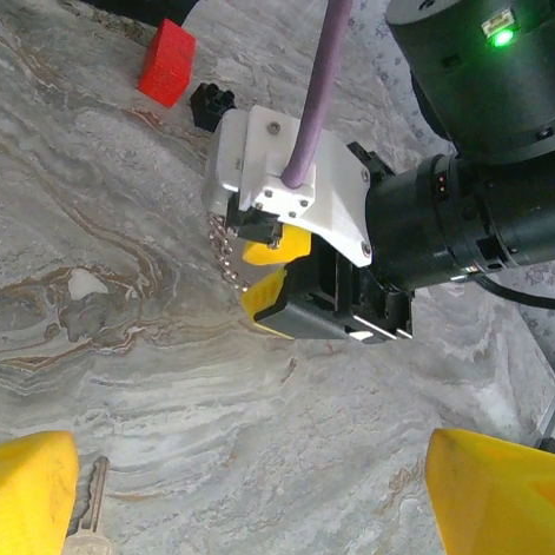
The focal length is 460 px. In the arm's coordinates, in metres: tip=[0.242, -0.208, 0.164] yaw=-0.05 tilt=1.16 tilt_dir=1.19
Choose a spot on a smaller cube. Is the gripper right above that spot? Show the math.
Smaller cube: at (209, 107)
Where the gripper would land: (37, 528)
Error right in the image ≈ 0.048 m
Error up in the image ≈ 0.300 m
Image right, in the arm's axes = (cos(yaw), sin(yaw)) = (cos(-0.05), sin(-0.05)) = (0.999, -0.050)
Image up, in the arm's axes = (-sin(yaw), cos(yaw)) = (0.050, 0.999)
Move = error right · image right + error up · image up = 0.048 · (0.999, -0.050) + 0.300 · (0.050, 0.999) = (0.063, 0.297) m
New position = tip + move = (0.242, -0.208) + (0.063, 0.297) = (0.305, 0.089) m
Length of the move = √(0.063² + 0.297²) = 0.304 m
Lined up (within 0.02 m)? 0.304 ≥ 0.02, so no
